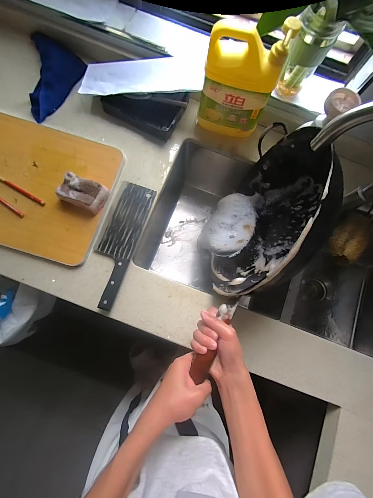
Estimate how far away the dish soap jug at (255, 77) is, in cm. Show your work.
Edges: (291, 17), (240, 138)
Physical size ~ 27.3 cm
Apparent size = sqrt((291 - 240)**2 + (138 - 17)**2) = 131 px
Focal length ~ 230 px
Distance = focal length * physical size / apparent size = 230 * 27.3 / 131 = 47.9 cm
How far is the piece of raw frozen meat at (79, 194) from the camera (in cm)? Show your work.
Edges: (60, 183), (104, 205)
Physical size ~ 10.8 cm
Apparent size = sqrt((104 - 60)**2 + (205 - 183)**2) = 49 px
Distance = focal length * physical size / apparent size = 230 * 10.8 / 49 = 50.7 cm
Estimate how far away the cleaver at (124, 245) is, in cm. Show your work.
Edges: (144, 187), (97, 308)
Physical size ~ 29.3 cm
Apparent size = sqrt((144 - 97)**2 + (308 - 187)**2) = 130 px
Distance = focal length * physical size / apparent size = 230 * 29.3 / 130 = 51.8 cm
